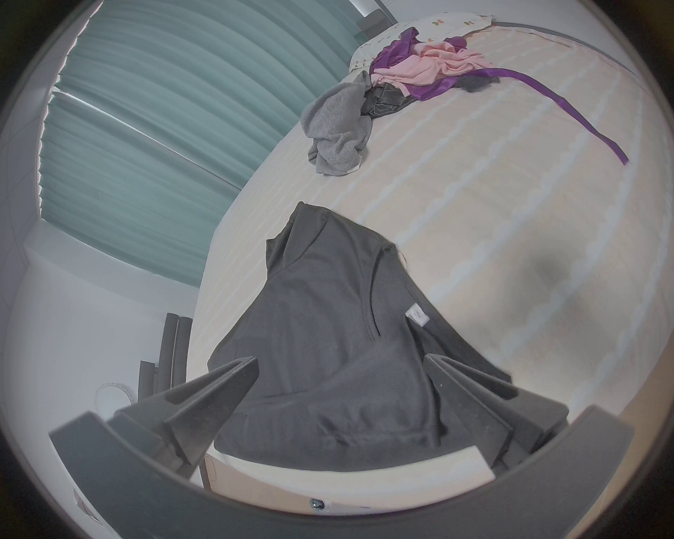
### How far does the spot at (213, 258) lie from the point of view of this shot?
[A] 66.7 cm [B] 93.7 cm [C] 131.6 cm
B

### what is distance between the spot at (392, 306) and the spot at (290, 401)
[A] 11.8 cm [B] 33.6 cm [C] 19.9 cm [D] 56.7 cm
C

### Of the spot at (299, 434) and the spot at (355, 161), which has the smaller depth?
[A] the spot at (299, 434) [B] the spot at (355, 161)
A

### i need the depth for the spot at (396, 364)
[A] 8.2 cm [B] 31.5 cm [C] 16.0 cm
C

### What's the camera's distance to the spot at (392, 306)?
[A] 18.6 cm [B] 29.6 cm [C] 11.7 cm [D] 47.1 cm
A

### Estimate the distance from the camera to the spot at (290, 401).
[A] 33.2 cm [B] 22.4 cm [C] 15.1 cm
B

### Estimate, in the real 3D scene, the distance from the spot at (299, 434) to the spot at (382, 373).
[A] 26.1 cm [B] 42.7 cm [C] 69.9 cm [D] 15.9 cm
D

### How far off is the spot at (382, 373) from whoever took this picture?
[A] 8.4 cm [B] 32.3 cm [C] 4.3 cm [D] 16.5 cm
D

